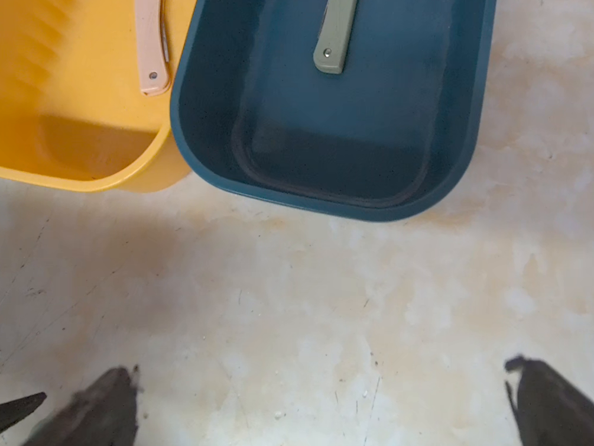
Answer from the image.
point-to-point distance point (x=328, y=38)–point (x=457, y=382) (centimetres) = 22.2
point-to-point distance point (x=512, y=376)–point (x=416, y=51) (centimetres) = 20.0
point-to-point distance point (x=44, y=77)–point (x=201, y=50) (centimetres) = 16.2
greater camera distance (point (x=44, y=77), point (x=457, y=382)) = point (x=44, y=77)
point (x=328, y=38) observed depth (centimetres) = 27.0
